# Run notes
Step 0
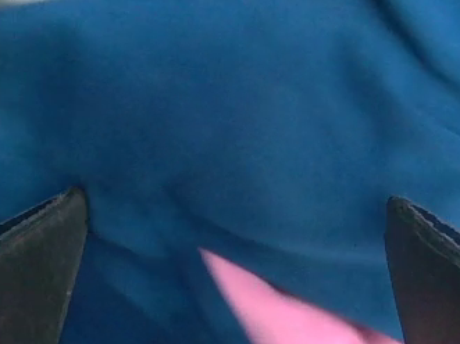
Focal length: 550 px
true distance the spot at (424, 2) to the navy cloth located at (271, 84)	5.2 cm
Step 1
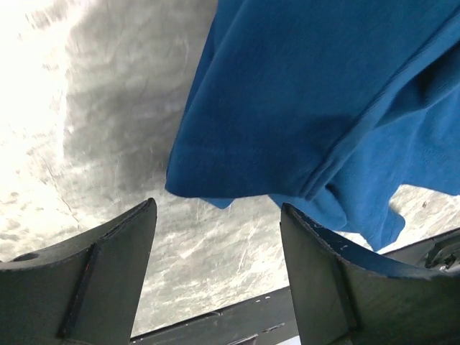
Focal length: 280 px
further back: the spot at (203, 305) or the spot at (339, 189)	the spot at (203, 305)
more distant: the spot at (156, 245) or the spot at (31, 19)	the spot at (156, 245)
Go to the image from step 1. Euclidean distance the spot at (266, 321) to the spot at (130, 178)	24.6 cm
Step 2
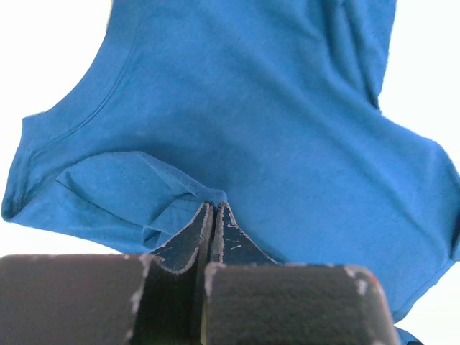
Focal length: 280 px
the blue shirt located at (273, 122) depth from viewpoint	28.7 cm
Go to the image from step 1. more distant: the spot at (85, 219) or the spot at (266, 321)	the spot at (266, 321)
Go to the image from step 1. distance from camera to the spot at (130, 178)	15.4 cm
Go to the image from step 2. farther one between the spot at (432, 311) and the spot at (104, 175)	the spot at (432, 311)
